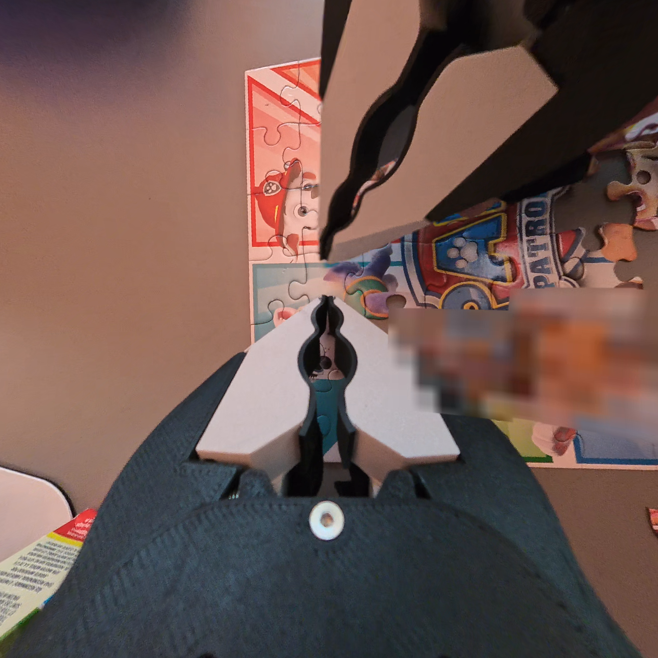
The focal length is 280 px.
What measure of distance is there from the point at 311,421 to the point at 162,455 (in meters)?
0.035

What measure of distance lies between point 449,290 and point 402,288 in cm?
2.4

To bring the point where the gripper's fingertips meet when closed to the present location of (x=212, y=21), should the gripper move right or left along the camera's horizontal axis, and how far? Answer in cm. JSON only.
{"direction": "left", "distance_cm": 7.3}

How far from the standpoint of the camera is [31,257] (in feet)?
0.606

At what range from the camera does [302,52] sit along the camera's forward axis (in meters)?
0.165

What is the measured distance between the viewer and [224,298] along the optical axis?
16.5 cm

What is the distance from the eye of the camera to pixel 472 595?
0.041 meters

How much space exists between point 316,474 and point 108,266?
181mm

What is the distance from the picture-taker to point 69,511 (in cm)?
16.8

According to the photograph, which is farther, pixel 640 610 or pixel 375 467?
pixel 640 610

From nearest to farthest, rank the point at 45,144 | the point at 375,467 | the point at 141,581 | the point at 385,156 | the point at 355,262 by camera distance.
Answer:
1. the point at 141,581
2. the point at 375,467
3. the point at 385,156
4. the point at 355,262
5. the point at 45,144

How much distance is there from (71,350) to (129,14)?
8.85 inches

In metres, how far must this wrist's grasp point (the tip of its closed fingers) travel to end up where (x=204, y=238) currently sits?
0.087

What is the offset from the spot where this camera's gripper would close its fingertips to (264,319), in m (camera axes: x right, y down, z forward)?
(-0.038, 0.010, 0.009)

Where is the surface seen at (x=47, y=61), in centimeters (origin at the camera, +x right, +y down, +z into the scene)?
(-19.4, -18.4, 19.0)

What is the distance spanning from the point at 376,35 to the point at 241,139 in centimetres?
11.6

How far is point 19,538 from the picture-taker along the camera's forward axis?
0.171 m

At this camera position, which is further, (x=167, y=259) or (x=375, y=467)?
(x=167, y=259)

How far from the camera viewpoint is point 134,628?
0.038 m

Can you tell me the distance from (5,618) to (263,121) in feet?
0.841

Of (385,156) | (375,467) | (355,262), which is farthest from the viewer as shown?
(355,262)

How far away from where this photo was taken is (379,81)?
0.083m

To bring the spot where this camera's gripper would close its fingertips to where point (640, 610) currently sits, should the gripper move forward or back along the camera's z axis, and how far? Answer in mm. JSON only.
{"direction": "back", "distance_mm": 24}

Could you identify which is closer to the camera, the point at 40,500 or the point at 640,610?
the point at 640,610

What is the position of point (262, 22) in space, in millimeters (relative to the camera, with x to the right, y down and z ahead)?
(-41, -188, 169)

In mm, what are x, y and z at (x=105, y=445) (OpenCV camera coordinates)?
(-138, 72, 170)

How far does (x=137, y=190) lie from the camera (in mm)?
176
